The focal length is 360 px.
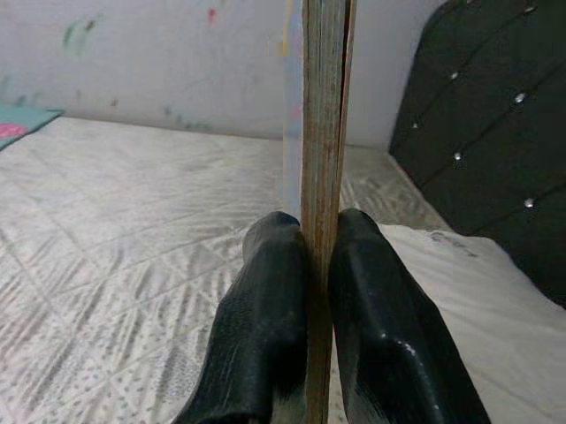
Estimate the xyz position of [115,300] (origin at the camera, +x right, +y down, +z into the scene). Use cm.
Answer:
(-28.2, 15.5, 60.3)

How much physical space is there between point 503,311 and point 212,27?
116.4 centimetres

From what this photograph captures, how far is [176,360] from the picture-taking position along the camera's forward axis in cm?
52.4

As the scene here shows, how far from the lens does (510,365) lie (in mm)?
402

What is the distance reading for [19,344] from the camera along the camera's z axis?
1.687 feet

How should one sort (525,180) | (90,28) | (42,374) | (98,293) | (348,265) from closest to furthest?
(348,265) < (42,374) < (98,293) < (525,180) < (90,28)

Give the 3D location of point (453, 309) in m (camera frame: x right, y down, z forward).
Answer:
(0.228, 0.134, 0.475)

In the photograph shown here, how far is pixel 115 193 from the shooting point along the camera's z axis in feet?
2.940

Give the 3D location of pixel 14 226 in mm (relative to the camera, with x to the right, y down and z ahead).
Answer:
(-552, 37, 739)

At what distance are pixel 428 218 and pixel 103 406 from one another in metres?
0.866

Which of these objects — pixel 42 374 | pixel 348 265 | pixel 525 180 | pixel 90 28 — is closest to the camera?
pixel 348 265

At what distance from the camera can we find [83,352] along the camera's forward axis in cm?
51.5

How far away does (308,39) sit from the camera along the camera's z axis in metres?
0.076

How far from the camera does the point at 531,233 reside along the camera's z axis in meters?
0.719

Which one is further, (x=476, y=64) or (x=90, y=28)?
(x=90, y=28)

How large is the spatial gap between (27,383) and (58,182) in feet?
1.913

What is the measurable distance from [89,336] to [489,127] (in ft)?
3.047

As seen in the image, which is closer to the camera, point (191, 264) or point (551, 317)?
point (551, 317)

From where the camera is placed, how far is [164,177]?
1.002 meters

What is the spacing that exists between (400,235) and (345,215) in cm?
59.9

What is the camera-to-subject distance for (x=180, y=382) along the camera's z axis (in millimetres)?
496

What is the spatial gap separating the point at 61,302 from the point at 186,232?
277mm
